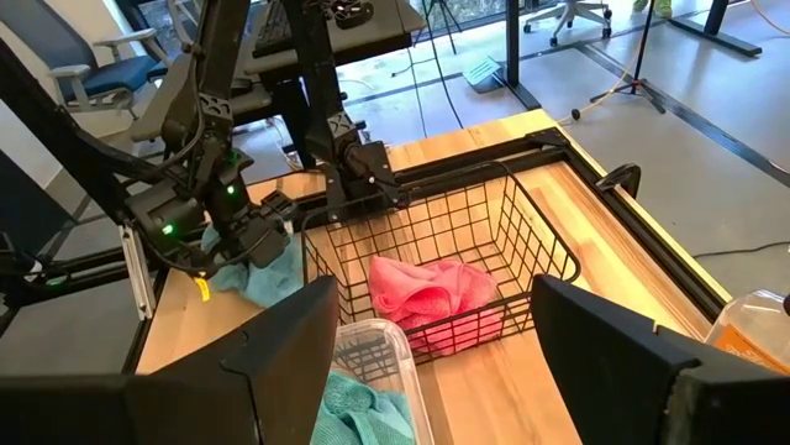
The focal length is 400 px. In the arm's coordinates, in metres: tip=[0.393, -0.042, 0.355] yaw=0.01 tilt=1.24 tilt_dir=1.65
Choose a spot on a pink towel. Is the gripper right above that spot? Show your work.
Pink towel: at (424, 294)
Where the gripper would land: below the image
Error right in the image ≈ -0.040 m
Error up in the image ≈ 0.228 m
Image right, in the arm's axes = (cos(yaw), sin(yaw)) = (cos(0.01), sin(0.01)) = (1.000, 0.010)
Image up, in the arm's axes = (-sin(yaw), cos(yaw)) = (-0.010, 1.000)
Move = error right × image right + error up × image up = -0.040 × (1.000, 0.010) + 0.228 × (-0.010, 1.000) = (-0.042, 0.228) m
Goal = tip + move = (0.393, -0.042) + (-0.042, 0.228) = (0.351, 0.186) m
Distance to move = √((-0.042)² + 0.228²) = 0.232 m
Lined up (within 0.02 m)? 0.232 ≥ 0.02, so no
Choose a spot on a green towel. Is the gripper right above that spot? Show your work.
Green towel: at (363, 414)
Where the gripper would land: below the image
Error right in the image ≈ -0.089 m
Error up in the image ≈ 0.076 m
Image right, in the arm's axes = (cos(yaw), sin(yaw)) = (cos(0.01), sin(0.01)) = (1.000, 0.010)
Image up, in the arm's axes = (-sin(yaw), cos(yaw)) = (-0.010, 1.000)
Move = error right × image right + error up × image up = -0.089 × (1.000, 0.010) + 0.076 × (-0.010, 1.000) = (-0.090, 0.075) m
Goal = tip + move = (0.393, -0.042) + (-0.090, 0.075) = (0.303, 0.033) m
Distance to move = √((-0.090)² + 0.075²) = 0.117 m
Lined up (within 0.02 m)? 0.117 ≥ 0.02, so no
